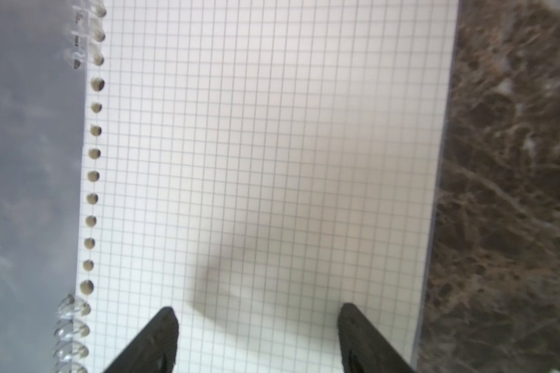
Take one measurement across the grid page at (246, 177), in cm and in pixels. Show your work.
Real span ~ 15.6 cm
Edge pixels: (83, 168), (435, 188)
Span in pixels = sqrt((435 - 83)**2 + (188 - 168)**2) = 353 px
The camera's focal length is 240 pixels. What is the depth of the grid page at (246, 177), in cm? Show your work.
Depth = focal length * real span / span in pixels = 240 * 15.6 / 353 = 10.6 cm
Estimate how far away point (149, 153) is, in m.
0.113
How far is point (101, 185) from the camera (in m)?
0.119
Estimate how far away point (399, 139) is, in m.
0.095
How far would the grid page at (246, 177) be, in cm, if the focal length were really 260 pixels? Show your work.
Depth = focal length * real span / span in pixels = 260 * 15.6 / 353 = 11.5 cm
